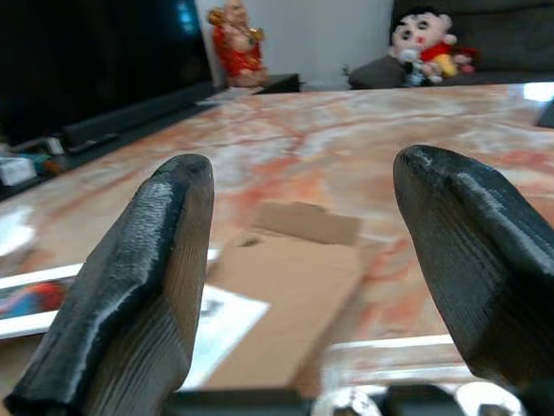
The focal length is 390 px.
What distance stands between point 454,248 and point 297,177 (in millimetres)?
406

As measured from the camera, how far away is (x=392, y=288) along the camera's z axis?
11.07 inches

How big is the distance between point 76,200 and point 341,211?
14.78 inches

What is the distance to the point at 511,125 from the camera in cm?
52.0

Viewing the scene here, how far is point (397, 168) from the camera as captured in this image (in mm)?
102

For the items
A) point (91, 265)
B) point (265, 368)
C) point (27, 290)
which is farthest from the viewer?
point (27, 290)

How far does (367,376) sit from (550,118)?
44.9 centimetres

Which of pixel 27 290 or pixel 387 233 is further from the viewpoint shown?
pixel 387 233

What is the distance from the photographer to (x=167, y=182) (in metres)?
0.073

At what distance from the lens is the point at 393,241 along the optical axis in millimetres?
327

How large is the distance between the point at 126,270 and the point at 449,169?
0.199 ft

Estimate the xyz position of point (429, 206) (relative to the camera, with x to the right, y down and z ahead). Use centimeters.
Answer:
(3.1, 0.0, 7.9)

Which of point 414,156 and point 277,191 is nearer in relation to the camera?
point 414,156

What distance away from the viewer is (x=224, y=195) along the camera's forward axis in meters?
0.465

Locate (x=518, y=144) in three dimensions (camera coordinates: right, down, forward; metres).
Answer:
(0.284, -0.075, 0.461)

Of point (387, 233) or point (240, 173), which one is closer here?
point (387, 233)

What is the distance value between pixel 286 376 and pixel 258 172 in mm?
333

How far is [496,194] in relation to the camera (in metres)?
0.066

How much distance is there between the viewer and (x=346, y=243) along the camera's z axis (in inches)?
12.60

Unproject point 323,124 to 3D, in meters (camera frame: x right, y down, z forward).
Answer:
(0.078, -0.142, 0.657)

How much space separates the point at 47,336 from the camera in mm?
60

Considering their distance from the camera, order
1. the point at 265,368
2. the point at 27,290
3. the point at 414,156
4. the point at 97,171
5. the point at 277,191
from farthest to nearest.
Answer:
1. the point at 97,171
2. the point at 277,191
3. the point at 27,290
4. the point at 265,368
5. the point at 414,156

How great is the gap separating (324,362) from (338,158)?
32.1cm
